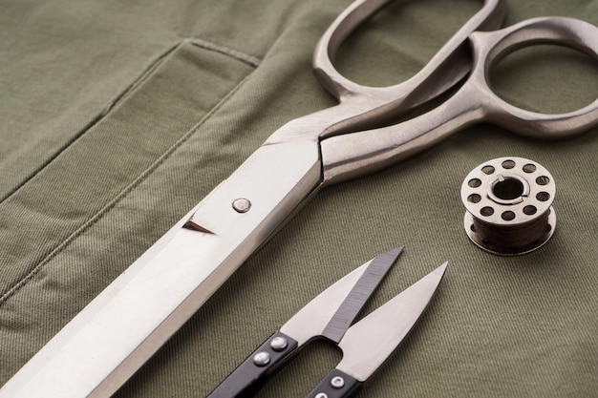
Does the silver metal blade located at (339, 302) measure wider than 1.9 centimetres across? No
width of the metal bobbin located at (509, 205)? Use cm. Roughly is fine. About 2 centimetres.
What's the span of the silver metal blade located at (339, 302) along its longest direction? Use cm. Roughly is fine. It comes to about 3 centimetres.
